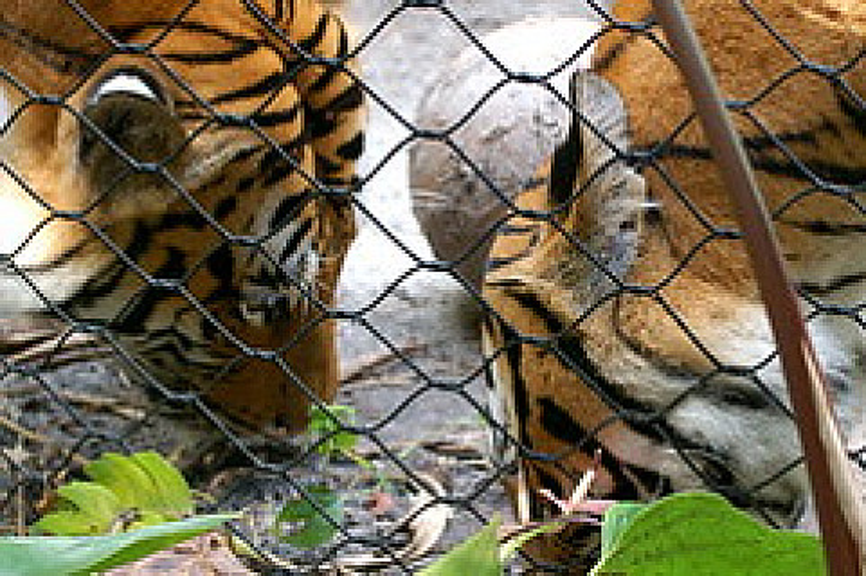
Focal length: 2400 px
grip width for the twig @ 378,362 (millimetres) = 9
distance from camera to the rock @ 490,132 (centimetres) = 187.0
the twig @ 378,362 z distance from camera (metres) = 1.874
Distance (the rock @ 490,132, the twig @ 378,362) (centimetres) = 20.0
